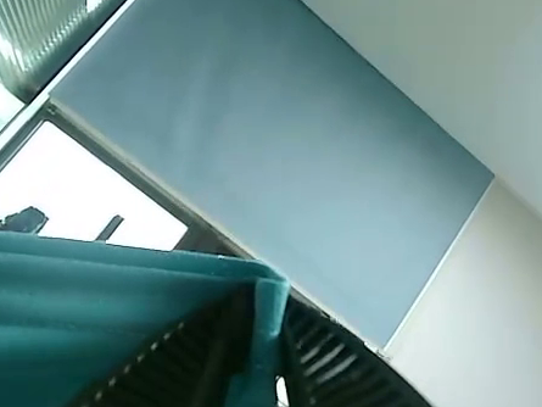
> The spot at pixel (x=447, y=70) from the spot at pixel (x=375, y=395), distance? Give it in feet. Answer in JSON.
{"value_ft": 6.9}
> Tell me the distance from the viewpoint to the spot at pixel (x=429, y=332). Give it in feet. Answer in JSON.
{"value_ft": 7.7}
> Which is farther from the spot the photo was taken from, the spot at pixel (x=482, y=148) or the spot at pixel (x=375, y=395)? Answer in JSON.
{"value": "spot at pixel (x=482, y=148)"}
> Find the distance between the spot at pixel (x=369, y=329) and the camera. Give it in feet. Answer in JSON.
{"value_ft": 7.5}
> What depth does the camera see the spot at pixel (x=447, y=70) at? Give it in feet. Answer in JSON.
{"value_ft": 6.6}
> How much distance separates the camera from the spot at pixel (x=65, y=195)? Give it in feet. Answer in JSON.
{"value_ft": 7.4}
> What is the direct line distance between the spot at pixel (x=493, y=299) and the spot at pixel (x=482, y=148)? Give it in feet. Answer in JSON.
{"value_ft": 2.2}
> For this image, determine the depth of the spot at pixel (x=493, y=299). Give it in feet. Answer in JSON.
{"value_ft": 7.9}
